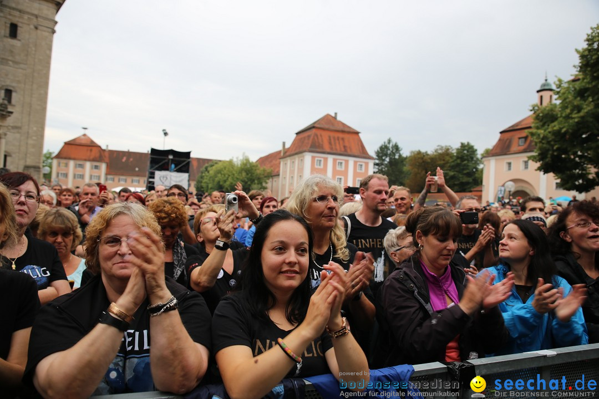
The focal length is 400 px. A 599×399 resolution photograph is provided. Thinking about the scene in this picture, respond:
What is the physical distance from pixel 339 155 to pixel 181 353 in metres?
67.5

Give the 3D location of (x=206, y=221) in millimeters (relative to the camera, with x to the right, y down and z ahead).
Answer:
(-977, 229, 4191)

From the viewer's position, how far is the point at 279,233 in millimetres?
2312

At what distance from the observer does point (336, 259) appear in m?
3.44

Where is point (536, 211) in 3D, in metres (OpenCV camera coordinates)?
(3.85, 0.20, 6.51)

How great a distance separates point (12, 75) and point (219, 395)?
39.5m

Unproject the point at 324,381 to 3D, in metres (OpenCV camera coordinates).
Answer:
(0.13, 0.91, 2.00)

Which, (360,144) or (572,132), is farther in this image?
(360,144)

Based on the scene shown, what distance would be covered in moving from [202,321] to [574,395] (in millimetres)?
2429

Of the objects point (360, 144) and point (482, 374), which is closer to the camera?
point (482, 374)

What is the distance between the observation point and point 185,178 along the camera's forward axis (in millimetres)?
19672

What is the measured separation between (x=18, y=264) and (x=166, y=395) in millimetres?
1773

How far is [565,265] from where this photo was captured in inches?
139

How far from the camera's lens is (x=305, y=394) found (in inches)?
77.5

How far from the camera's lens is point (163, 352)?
1766 mm

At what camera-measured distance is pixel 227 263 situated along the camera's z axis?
11.5ft

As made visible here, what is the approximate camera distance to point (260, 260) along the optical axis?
2.37 m

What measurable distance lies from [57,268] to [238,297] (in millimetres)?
1659

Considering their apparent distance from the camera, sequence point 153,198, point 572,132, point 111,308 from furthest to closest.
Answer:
point 572,132, point 153,198, point 111,308

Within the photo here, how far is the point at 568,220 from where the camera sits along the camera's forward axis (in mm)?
3693

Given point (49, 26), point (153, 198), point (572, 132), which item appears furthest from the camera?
point (49, 26)

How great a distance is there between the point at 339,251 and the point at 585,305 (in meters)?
2.07
